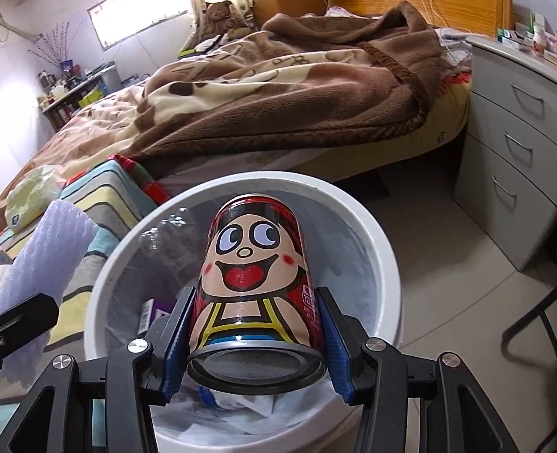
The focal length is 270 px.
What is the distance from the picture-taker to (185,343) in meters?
0.085

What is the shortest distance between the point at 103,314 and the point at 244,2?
8.772 feet

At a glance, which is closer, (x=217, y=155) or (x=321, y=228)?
(x=321, y=228)

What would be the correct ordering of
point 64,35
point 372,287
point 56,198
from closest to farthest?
point 372,287 → point 56,198 → point 64,35

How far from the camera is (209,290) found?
9.1cm

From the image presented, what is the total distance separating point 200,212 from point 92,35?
281.4 centimetres

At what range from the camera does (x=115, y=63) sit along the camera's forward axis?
1.902 meters

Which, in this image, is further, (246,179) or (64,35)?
(64,35)

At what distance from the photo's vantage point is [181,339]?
0.082m

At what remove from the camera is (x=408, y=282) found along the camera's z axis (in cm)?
67.0

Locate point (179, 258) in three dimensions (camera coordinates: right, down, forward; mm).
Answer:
(-104, 34, 271)

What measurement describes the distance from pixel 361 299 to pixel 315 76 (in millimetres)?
612

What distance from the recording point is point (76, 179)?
0.400 m

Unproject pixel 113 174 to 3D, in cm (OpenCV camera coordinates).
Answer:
(-26.9, -8.7, 37.6)

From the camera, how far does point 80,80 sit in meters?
1.685

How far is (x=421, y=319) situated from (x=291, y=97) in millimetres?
608

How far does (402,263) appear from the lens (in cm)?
71.3

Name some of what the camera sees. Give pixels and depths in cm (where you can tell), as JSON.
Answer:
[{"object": "trash bin", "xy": [383, 252], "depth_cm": 16.4}, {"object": "foam sleeve", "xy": [50, 252]}, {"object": "red drink can", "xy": [255, 283], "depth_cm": 8.8}, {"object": "grey drawer cabinet", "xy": [520, 157]}]
